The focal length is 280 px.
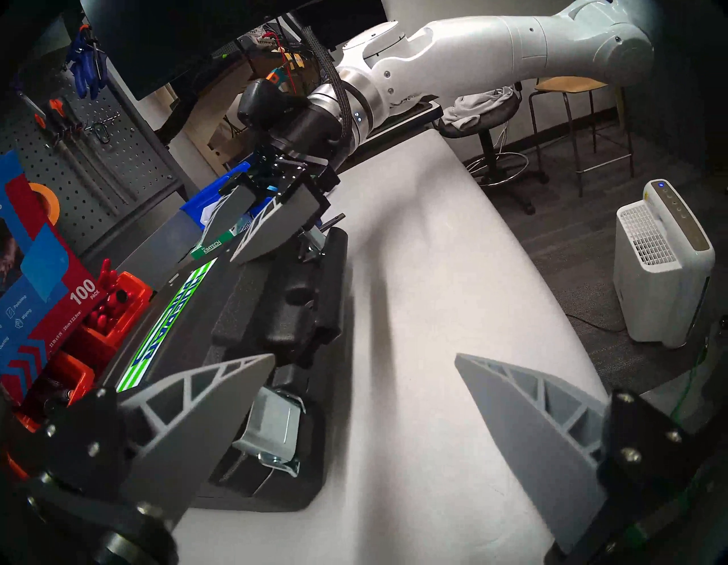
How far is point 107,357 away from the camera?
29.6cm

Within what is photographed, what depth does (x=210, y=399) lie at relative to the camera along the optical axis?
0.073m

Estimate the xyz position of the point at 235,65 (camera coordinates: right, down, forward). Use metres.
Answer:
(-0.383, -0.652, 0.711)

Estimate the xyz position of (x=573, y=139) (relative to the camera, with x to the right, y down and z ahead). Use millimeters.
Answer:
(1215, -831, 1379)

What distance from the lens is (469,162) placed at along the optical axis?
2.205 m

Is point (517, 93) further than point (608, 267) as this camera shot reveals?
Yes

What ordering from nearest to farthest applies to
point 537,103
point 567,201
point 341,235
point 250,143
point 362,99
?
point 341,235
point 362,99
point 250,143
point 567,201
point 537,103

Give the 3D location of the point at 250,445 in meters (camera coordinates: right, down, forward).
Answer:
(-0.053, 0.076, 0.121)

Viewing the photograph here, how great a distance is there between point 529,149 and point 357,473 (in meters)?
2.719

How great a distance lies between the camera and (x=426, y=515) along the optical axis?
0.134m

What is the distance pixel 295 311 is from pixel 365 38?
1.023 feet

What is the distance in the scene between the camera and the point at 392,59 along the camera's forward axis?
10.60 inches

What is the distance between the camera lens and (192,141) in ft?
2.935

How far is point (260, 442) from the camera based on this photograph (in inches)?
4.94

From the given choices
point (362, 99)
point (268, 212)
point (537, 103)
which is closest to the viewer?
point (268, 212)

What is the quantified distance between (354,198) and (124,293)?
415mm

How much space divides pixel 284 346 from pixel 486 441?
5.29 inches

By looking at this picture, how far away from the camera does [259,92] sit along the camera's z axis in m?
0.213

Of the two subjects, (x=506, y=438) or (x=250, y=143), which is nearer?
(x=506, y=438)

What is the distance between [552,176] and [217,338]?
2263 mm

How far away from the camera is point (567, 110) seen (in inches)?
49.23

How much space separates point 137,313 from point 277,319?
0.924 ft

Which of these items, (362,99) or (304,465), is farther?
(362,99)
